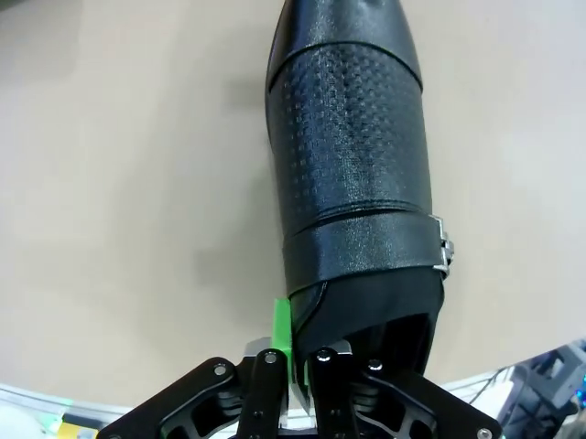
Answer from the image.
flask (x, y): not in this picture
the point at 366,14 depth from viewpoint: 11.5 cm
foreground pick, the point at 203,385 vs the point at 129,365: the point at 203,385
